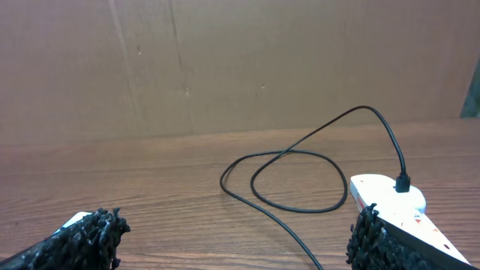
Along the gripper's pointing direction, how far is the fingertip plane from the black plug at (x=402, y=184)?
(A) 10.8 cm
(B) 24.3 cm
(C) 7.2 cm
(D) 16.2 cm
-> D
Sideways distance, fingertips to the black plug at (x=402, y=184)?
(A) left: 19.2 cm
(B) right: 19.2 cm
-> B
